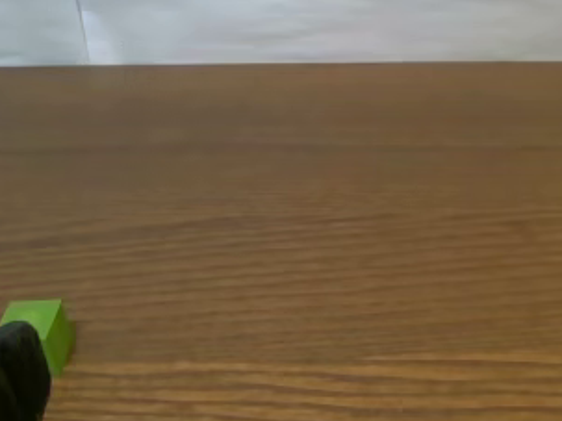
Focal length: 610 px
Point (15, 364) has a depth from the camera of 9.6 cm.
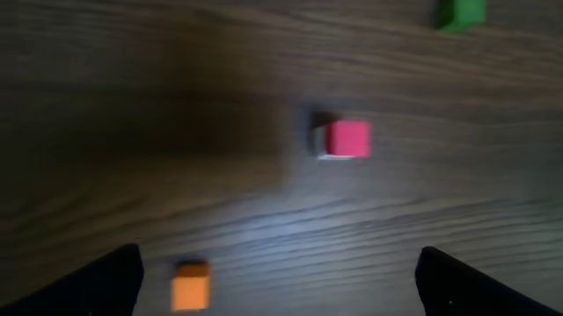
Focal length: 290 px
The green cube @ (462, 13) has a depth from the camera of 24.3 cm.
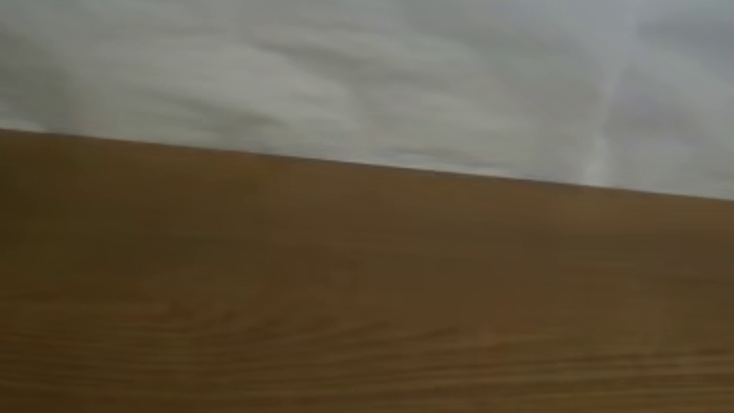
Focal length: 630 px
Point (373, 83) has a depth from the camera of 60.5 cm.
